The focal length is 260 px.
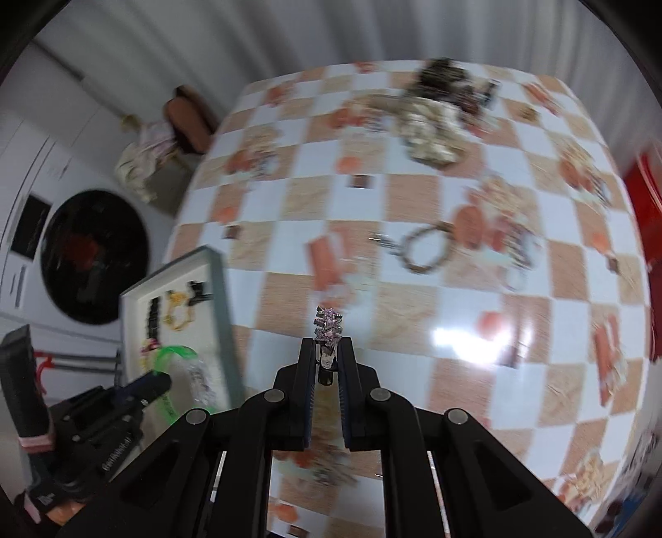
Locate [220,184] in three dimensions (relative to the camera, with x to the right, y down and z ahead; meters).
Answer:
(-0.164, -0.154, 0.358)

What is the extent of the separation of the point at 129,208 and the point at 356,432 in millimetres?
1081

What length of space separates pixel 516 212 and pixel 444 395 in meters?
0.210

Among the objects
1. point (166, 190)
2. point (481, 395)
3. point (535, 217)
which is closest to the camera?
point (481, 395)

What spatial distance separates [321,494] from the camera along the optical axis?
0.660 feet

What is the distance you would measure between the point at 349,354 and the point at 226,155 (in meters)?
0.408

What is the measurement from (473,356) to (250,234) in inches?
11.36

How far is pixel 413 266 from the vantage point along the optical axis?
24.0cm

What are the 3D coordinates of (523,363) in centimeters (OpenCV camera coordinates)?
(19.2, 7.8, 18.0)

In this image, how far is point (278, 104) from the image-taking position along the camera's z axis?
38.6 cm

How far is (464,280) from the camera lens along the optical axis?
0.221 m

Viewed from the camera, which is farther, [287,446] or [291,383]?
[291,383]

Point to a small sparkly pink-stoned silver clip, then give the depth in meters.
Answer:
(328,327), 0.128 meters

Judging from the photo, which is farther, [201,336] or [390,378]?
[201,336]

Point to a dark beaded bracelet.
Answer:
(425, 248)

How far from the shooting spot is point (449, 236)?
23.6 cm

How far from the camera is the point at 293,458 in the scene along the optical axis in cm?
22.2

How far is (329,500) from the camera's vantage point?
0.644ft

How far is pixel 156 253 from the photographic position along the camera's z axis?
91.4cm
